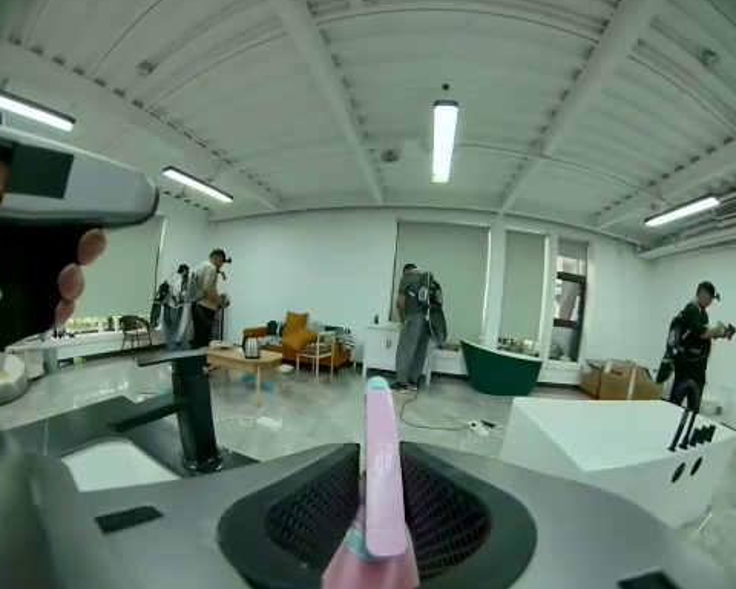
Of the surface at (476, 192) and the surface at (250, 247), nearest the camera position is the surface at (476, 192).
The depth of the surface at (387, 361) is 10.0 feet.
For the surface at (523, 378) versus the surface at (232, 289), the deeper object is the surface at (232, 289).
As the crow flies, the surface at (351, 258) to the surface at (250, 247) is 6.8 feet.
